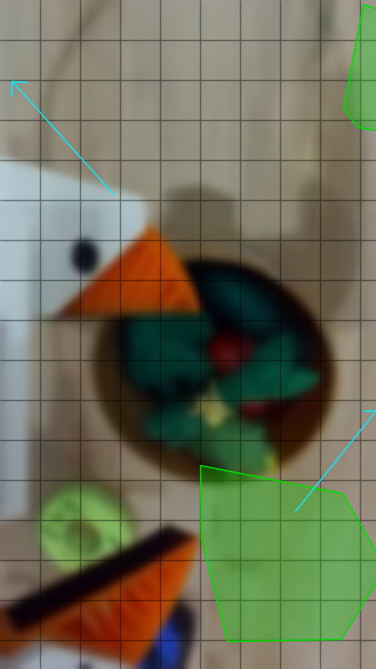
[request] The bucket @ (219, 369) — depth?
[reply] 27.3 cm from the camera.
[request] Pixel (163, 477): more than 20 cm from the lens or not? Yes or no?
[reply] yes
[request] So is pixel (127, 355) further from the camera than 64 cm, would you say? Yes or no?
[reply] no
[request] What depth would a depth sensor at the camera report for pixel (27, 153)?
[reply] About 30.8 cm.
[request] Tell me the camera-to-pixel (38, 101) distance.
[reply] Somewhere near 29.6 cm.
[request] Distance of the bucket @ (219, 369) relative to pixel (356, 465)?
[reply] Roughly 16.1 cm.
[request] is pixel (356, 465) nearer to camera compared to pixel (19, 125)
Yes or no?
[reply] no
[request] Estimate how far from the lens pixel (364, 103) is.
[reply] Pixel (364, 103) sits about 27.6 cm away.
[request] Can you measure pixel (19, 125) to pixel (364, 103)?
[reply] Around 23.2 cm.
